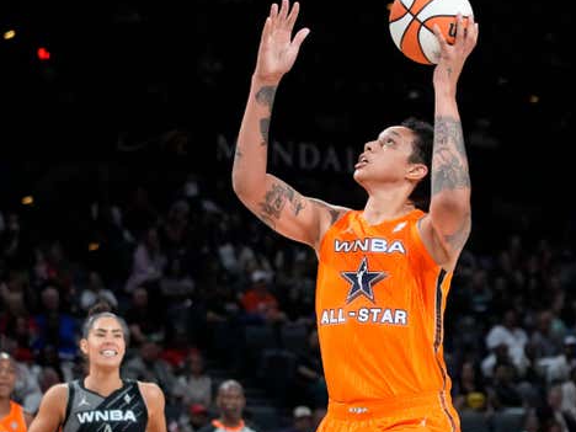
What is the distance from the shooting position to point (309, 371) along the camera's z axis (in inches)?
621

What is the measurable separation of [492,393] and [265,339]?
2707mm

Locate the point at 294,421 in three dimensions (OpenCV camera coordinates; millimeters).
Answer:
(70, 2140, 14438)

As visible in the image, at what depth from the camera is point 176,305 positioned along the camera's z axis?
645 inches

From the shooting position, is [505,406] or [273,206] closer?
[273,206]

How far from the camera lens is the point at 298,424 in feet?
45.6

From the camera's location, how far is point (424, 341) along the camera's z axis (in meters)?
4.93

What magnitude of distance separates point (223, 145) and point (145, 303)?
559 cm

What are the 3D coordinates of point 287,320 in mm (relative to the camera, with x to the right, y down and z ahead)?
(-7, 1243, 16485)

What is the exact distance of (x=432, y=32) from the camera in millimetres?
5208

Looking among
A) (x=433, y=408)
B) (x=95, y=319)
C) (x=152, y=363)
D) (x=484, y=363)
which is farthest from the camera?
(x=484, y=363)

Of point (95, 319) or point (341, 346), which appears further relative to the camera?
point (95, 319)

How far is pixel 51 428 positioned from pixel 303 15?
49.7 feet

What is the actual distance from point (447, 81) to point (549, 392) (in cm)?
1226

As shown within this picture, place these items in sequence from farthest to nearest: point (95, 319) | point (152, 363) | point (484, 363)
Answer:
point (484, 363)
point (152, 363)
point (95, 319)

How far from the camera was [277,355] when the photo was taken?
52.2ft

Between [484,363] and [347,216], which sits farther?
[484,363]

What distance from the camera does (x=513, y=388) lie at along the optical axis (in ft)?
53.3

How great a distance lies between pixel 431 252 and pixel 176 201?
13929 mm

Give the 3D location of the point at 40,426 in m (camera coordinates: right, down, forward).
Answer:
(-1.35, 1.15, 7.54)

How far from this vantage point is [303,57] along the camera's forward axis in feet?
71.6

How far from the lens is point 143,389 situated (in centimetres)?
785

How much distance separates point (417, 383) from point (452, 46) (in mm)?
1186
